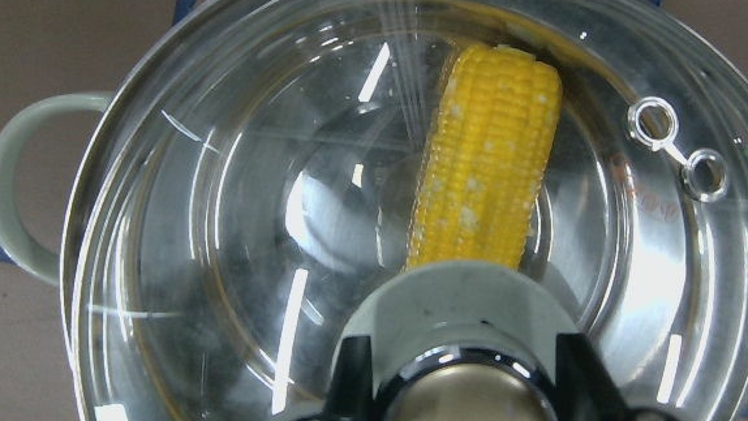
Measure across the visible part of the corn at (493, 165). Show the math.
Real span ≈ 4.7 cm
Edge pixels: (428, 149), (540, 177)
Span in pixels = √((540 - 428)² + (177 - 149)²) = 115 px
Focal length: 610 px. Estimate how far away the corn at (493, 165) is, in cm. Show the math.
Distance from the camera = focal length · real span / span in pixels = 610 · 4.7 / 115 = 24.9 cm
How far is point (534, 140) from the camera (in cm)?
23.5
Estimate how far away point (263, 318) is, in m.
0.273
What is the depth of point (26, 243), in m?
0.212
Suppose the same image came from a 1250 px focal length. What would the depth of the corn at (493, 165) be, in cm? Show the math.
Distance from the camera = focal length · real span / span in pixels = 1250 · 4.7 / 115 = 51.1 cm
